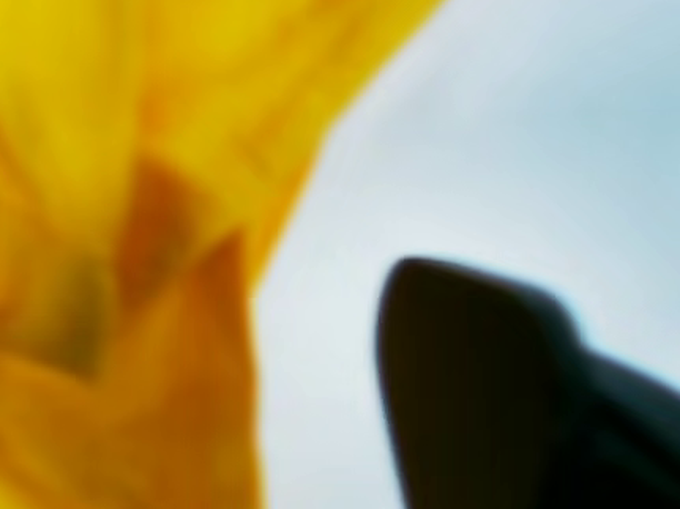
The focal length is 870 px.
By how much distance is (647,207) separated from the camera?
0.719 ft

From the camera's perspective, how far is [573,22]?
0.693 ft

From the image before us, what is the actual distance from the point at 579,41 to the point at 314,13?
59mm

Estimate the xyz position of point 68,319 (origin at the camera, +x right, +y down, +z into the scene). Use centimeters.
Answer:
(-5.6, 1.3, 17.4)

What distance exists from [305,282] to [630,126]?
0.076 meters

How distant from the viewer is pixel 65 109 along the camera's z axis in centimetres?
16.8

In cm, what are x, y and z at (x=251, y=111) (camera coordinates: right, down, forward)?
(-1.9, -2.9, 18.5)

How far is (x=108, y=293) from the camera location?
17.6 centimetres

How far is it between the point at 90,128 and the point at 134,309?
39 millimetres

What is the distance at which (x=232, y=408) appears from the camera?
18.9 cm

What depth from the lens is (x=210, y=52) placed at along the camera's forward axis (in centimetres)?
18.0

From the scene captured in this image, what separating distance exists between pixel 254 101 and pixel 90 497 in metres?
0.093

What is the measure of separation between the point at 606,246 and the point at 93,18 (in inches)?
4.84

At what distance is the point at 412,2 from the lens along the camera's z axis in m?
0.193

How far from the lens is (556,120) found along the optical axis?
0.212 metres

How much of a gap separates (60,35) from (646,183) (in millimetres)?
131

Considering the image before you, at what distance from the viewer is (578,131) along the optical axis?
214 mm

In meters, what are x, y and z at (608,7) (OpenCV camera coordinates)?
(0.052, -0.050, 0.213)
